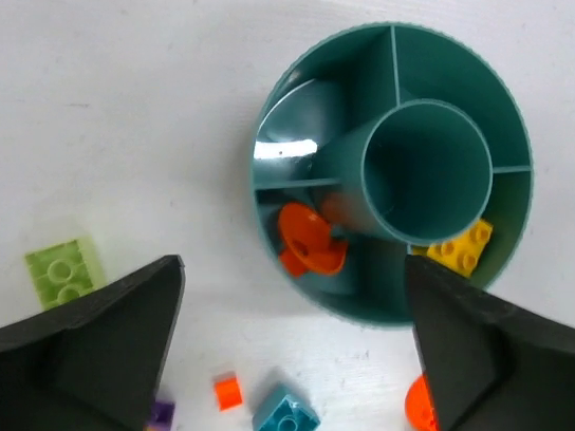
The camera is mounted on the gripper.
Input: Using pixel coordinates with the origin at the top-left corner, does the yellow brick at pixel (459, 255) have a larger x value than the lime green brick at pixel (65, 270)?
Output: yes
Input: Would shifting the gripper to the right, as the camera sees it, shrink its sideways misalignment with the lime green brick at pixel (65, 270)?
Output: no
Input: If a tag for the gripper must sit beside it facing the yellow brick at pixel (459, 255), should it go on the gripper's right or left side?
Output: right
